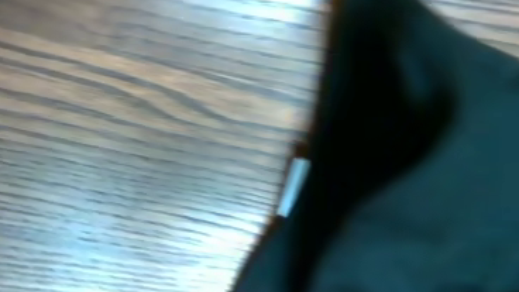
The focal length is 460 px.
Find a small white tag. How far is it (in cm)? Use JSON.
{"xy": [296, 189], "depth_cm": 18.4}
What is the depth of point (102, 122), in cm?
15.7
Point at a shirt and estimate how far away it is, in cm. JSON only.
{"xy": [499, 205], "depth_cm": 19.3}
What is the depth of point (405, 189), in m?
0.18
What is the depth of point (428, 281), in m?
0.20
